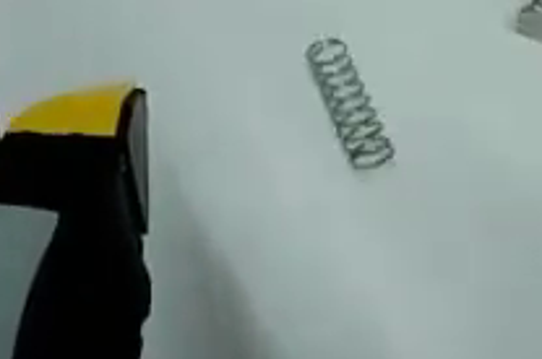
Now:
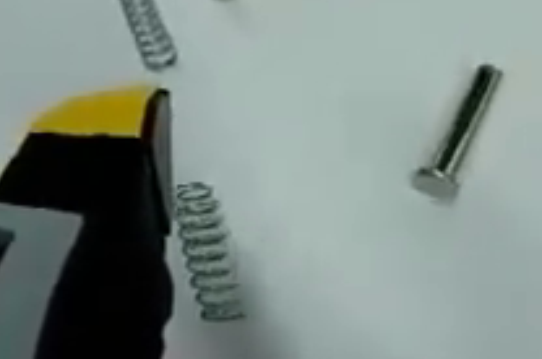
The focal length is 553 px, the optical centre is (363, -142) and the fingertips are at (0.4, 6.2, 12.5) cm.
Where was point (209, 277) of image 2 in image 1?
[353, 114]
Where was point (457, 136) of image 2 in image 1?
out of view
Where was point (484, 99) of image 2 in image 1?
out of view
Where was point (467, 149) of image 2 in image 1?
out of view
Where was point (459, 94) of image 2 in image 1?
out of view
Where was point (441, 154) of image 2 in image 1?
out of view
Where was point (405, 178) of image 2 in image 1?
[505, 22]
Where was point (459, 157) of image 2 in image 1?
out of view
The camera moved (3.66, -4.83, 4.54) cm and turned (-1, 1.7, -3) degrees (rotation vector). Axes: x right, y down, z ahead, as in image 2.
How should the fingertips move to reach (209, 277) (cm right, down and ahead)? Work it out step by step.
Same point in image 1: (353, 114)
Lens distortion: too large to triangulate
Depth by eye ≈ 14.1 cm
Right of the camera ≈ -5.2 cm
Down from the camera ≈ 14.1 cm
Offset = (right, down, depth) - fingertips = (-5.2, 14.1, 14.1) - (0.4, 6.2, 12.5) = (-5.6, 7.9, 1.6) cm
Would closing now pinch that exact spot? no
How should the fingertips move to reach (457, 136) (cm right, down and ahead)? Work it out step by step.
Same point in image 1: out of view, so can't triangulate
Depth by eye ≈ 18.7 cm
Right of the camera ≈ 3.5 cm
Down from the camera ≈ 10.5 cm
Offset = (right, down, depth) - fingertips = (3.5, 10.5, 18.7) - (0.4, 6.2, 12.5) = (3.1, 4.3, 6.2) cm
Would closing now pinch that exact spot? no
